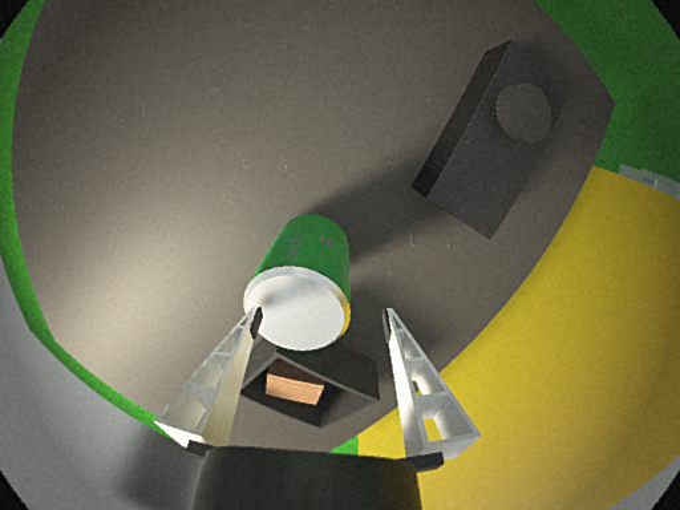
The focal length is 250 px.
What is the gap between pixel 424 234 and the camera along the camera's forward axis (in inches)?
9.82

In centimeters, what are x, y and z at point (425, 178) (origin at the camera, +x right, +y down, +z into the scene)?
(7.3, -6.5, 19.9)

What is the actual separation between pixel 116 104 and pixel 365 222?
33.9cm

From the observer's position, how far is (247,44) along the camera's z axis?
0.537ft

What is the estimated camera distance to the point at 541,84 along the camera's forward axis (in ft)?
0.42

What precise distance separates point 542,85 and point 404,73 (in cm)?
12.8

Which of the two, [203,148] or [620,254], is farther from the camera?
[620,254]

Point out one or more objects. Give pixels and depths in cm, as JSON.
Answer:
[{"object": "bin", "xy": [324, 365], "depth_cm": 26.9}, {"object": "can", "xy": [303, 284], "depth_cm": 14.8}, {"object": "cap", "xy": [523, 112], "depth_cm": 12.9}, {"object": "block", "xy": [292, 383], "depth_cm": 29.0}, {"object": "box", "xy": [481, 149], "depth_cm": 16.3}]

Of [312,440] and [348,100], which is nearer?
[348,100]

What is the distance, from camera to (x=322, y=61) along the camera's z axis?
0.575ft

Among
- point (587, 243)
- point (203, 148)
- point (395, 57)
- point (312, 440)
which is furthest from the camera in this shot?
point (312, 440)

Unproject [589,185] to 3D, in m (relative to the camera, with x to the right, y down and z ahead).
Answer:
(0.588, -0.165, 0.364)

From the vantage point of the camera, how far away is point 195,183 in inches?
8.93

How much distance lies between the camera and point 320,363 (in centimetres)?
26.8

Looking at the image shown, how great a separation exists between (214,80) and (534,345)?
689mm

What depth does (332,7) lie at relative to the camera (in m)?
0.15

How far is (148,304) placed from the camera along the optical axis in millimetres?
308

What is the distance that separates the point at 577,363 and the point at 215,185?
0.63 m
